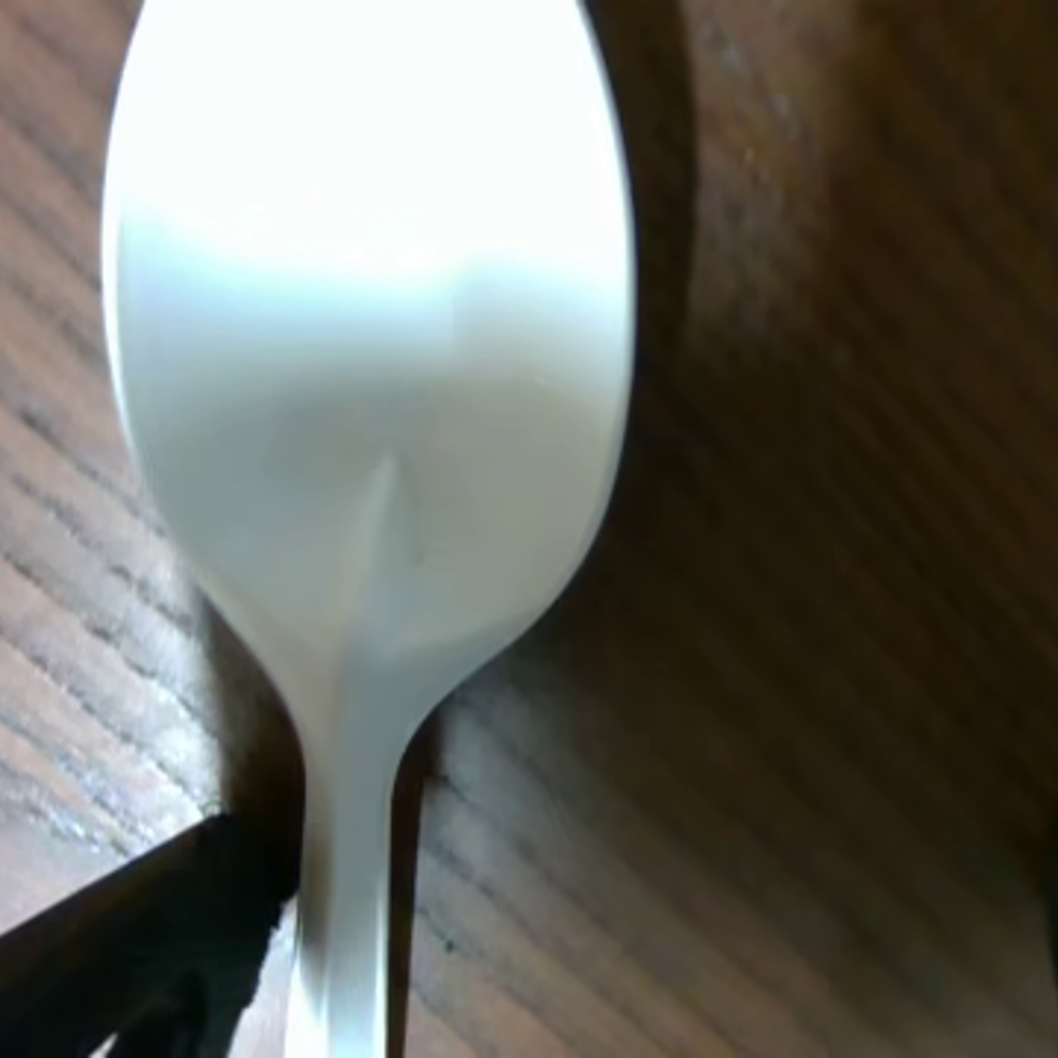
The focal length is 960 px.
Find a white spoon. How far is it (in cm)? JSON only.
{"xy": [368, 230], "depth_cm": 6.9}
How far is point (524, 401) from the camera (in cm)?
7.3
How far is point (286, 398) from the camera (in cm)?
7.4
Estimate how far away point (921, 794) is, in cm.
9.5
